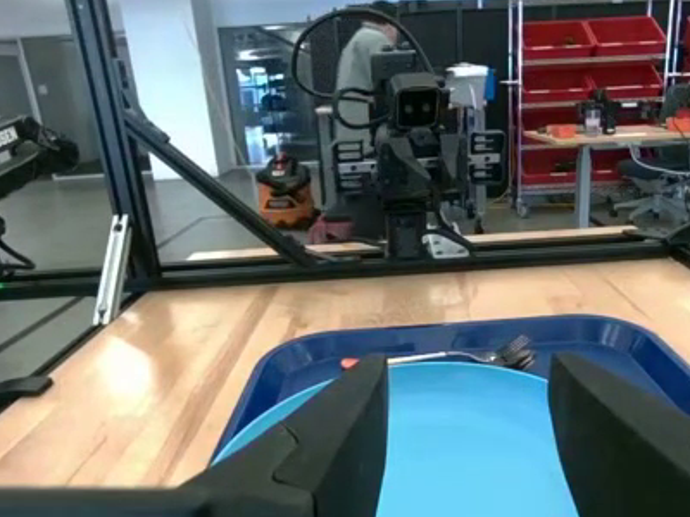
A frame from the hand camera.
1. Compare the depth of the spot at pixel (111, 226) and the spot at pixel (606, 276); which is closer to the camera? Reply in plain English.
That would be the spot at pixel (606, 276).
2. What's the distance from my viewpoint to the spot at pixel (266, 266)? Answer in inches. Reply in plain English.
Close to 31.1in.
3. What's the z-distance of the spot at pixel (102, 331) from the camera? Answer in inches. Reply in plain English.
Close to 25.9in.
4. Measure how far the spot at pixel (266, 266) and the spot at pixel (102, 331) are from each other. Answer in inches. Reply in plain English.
Somewhere around 8.8in.
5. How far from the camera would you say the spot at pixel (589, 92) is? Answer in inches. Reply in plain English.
Looks like 149.4in.
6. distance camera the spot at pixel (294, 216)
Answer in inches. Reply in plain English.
Approximately 168.3in.
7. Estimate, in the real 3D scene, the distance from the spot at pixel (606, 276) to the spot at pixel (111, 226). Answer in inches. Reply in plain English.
Approximately 25.1in.
